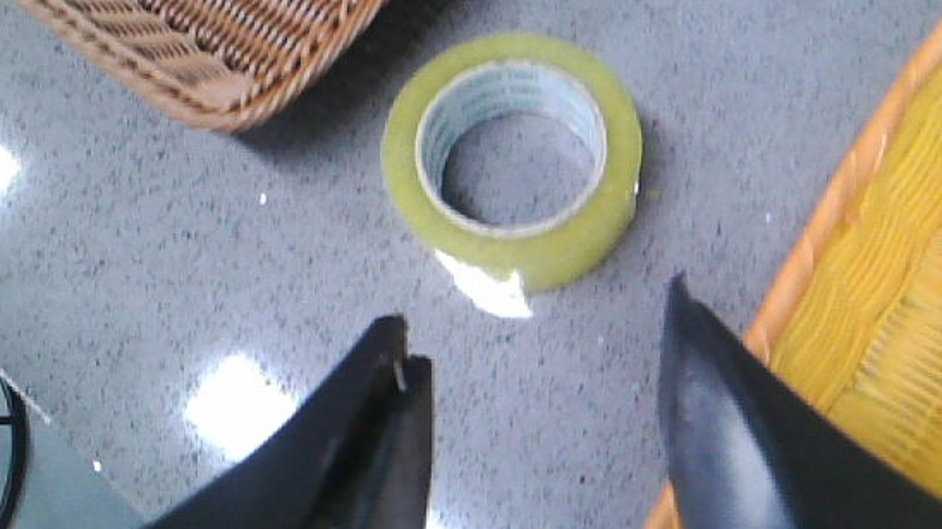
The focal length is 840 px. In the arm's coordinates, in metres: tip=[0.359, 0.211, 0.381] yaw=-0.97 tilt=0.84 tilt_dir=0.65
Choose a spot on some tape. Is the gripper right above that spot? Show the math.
Tape: at (513, 157)
Where the gripper would land: (579, 515)
Error right in the picture ≈ -0.025 m
Error up in the picture ≈ 0.158 m
Picture right, in the arm's axes = (cos(yaw), sin(yaw)) = (cos(-0.97), sin(-0.97)) = (0.565, -0.825)
Picture up, in the arm's axes = (-sin(yaw), cos(yaw)) = (0.825, 0.565)
Move = error right × picture right + error up × picture up = -0.025 × (0.565, -0.825) + 0.158 × (0.825, 0.565) = (0.116, 0.110) m
Target = tip + move = (0.359, 0.211) + (0.116, 0.110) = (0.475, 0.321) m
Length of the move = √(0.116² + 0.110²) = 0.160 m
Lined up (within 0.02 m)? 0.160 ≥ 0.02, so no
